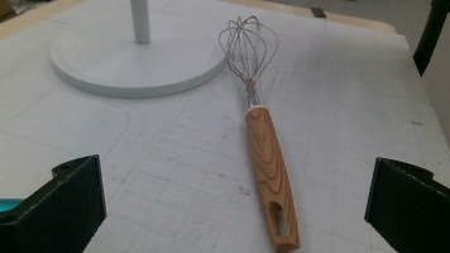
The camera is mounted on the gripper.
If a second camera were placed far out along the first camera's view direction, facing back at it, which object would it see as more distant, the wooden handle or the whisk?
the wooden handle

Cutting away the image from the bottom up, is the whisk gone before the wooden handle?
no

Which of the wooden handle or the whisk has the larger y coordinate if y increases downward in the image?
the wooden handle

Is it true that the wooden handle is closer to the camera than the whisk?
yes

